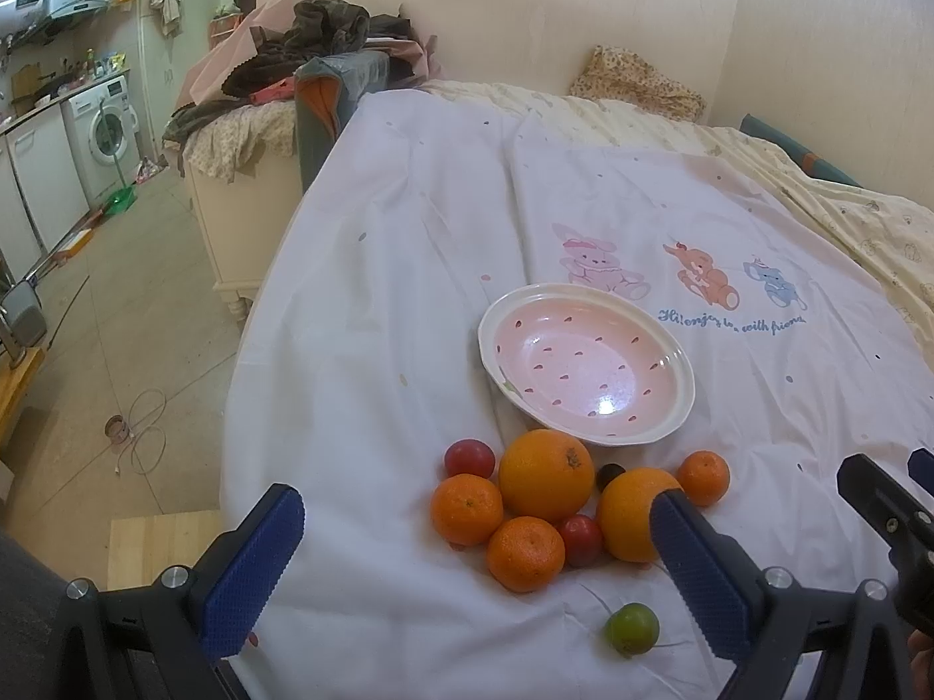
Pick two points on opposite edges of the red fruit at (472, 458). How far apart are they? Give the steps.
True size ≈ 3.3 cm
Endpoints: (444, 457), (494, 459)
Size in the image = √((494 - 444)² + (459 - 457)²) = 50 px
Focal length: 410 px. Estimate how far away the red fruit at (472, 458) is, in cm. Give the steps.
Distance = focal length × true size / size in the image = 410 × 3.3 / 50 = 27.1 cm
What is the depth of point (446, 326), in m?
0.361
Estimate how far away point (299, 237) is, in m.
0.408
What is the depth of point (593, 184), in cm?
64.7
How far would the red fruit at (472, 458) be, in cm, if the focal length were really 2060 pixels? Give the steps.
Distance = focal length × true size / size in the image = 2060 × 3.3 / 50 = 136.0 cm
